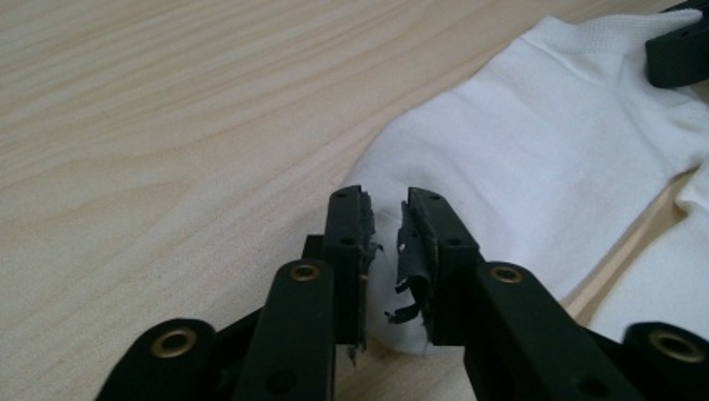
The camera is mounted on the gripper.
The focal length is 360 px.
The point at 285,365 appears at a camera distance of 5.0 cm.
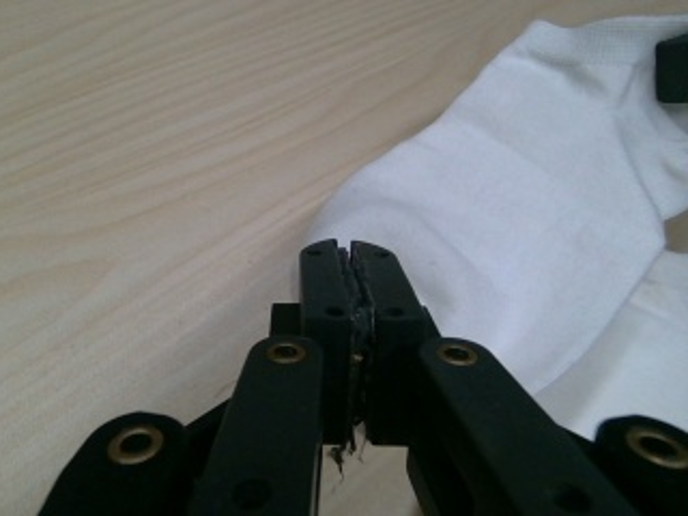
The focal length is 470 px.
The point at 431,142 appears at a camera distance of 16.6 cm.
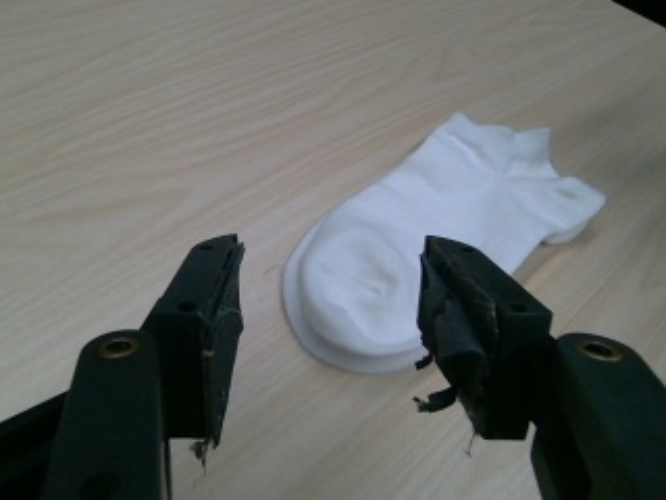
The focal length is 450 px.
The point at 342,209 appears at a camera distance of 21.8 cm.
